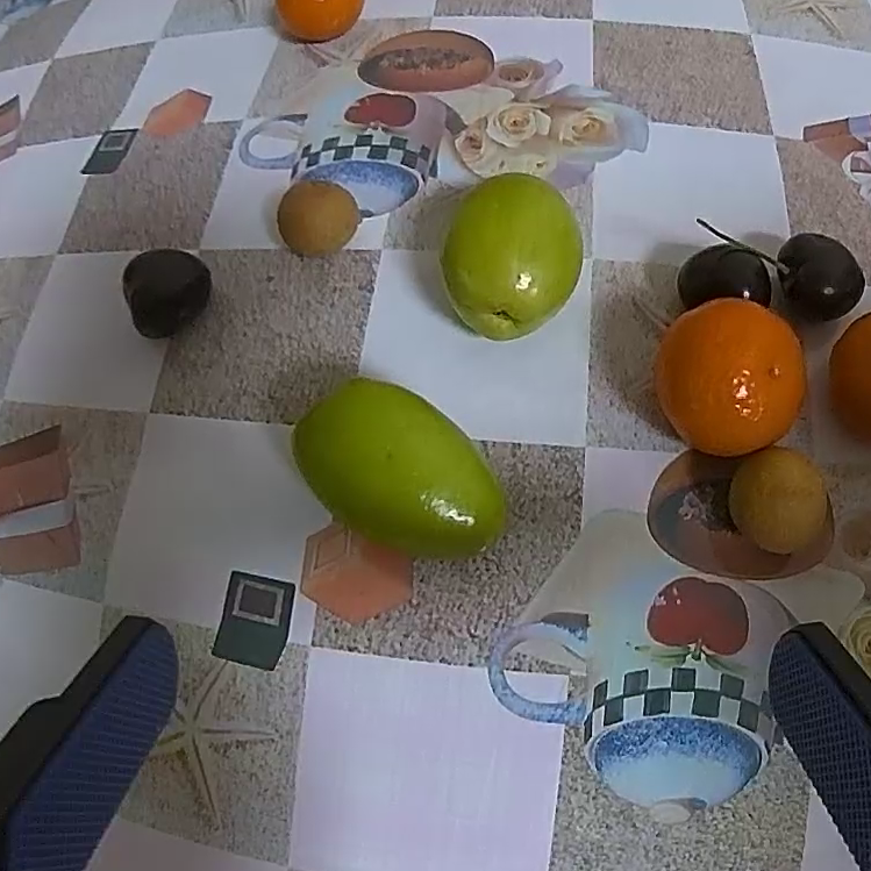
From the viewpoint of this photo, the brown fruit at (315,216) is 20.8 cm away.
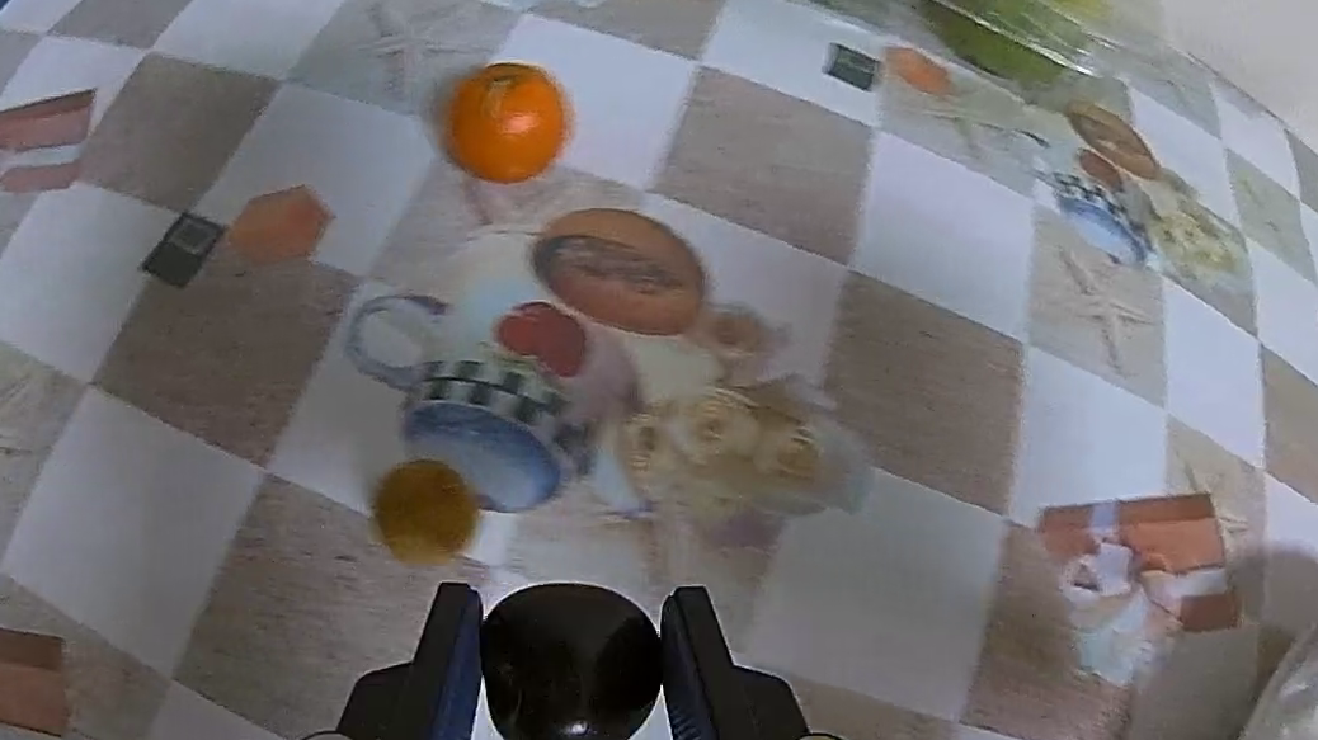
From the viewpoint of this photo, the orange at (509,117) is 20.9 cm away.
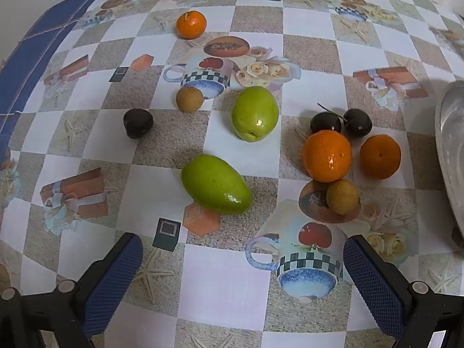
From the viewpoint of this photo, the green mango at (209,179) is 16.4 cm away.
